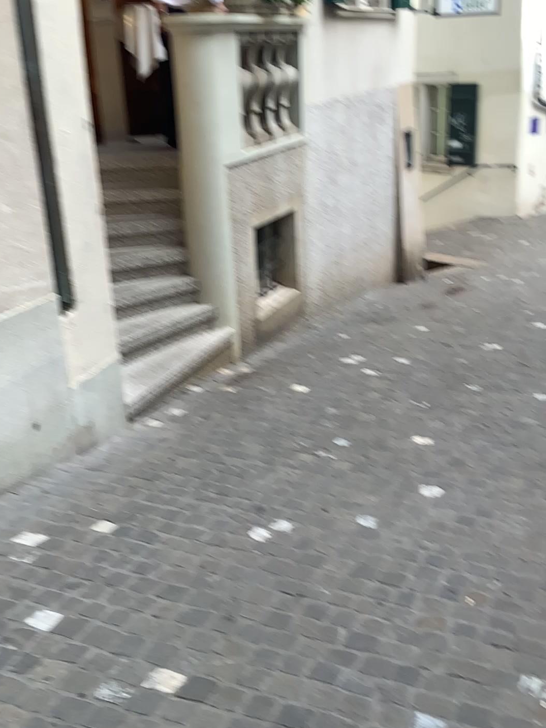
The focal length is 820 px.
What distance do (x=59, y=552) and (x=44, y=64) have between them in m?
2.19

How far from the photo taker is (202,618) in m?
2.69

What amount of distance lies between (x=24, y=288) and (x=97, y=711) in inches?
82.6

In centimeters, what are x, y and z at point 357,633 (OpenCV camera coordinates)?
(27, 86, 265)

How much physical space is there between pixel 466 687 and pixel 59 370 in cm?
250

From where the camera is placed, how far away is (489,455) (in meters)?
4.17

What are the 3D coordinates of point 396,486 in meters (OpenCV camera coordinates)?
(0.56, 0.56, 3.77)

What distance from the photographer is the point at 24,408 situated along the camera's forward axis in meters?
3.82

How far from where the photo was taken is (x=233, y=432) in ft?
14.4

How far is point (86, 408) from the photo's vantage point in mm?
4401

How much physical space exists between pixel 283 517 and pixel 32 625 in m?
1.17

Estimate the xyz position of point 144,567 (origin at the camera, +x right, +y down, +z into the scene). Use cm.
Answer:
(-46, 74, 298)

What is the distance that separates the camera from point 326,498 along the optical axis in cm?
362

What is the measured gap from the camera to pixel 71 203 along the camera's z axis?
4.01 meters

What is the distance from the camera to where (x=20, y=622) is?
8.57 ft

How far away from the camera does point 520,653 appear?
8.47 feet

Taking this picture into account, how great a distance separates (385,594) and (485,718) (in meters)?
0.64
